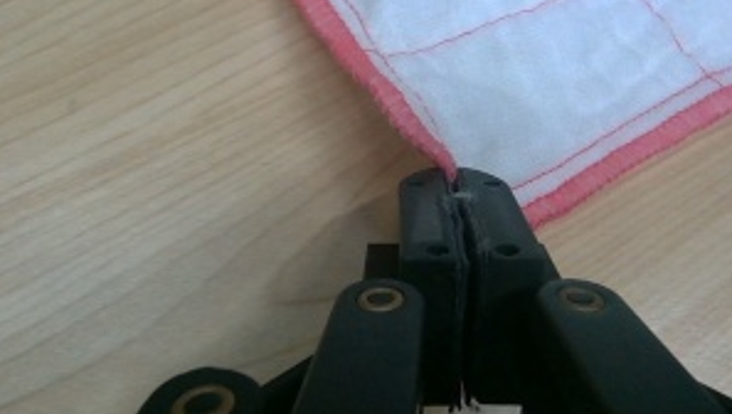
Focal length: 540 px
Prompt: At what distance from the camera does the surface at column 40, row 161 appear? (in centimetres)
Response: Approximately 11.3 centimetres

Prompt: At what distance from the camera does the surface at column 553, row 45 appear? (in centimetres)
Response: Approximately 13.4 centimetres

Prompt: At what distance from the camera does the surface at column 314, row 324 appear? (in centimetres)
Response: Approximately 10.3 centimetres

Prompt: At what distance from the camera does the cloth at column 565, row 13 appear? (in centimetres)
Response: Approximately 13.9 centimetres

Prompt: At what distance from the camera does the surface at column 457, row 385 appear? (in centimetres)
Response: Approximately 7.9 centimetres

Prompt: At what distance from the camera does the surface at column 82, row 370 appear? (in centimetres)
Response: Approximately 9.7 centimetres

